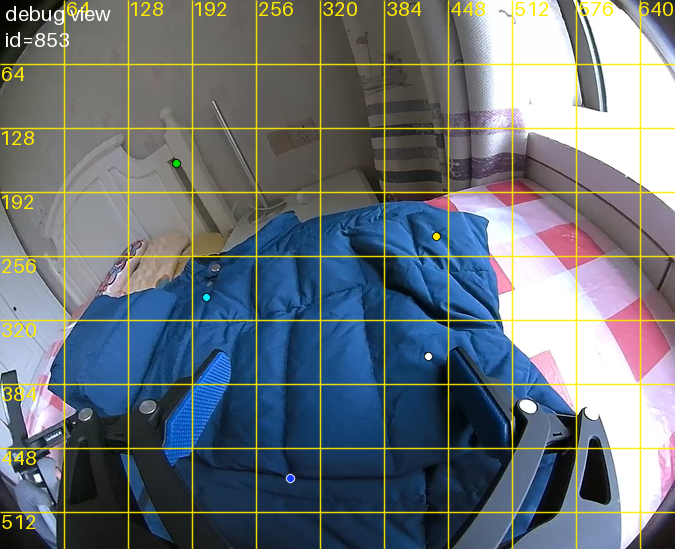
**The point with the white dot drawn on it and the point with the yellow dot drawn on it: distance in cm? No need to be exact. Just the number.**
10

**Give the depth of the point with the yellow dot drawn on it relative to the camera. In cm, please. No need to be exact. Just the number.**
19

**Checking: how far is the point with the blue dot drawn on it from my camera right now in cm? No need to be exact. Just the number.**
10

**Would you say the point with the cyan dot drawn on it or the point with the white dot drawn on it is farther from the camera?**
point with the cyan dot drawn on it

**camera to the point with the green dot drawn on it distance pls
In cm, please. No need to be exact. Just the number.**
79

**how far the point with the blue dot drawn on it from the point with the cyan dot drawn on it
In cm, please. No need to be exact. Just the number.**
20

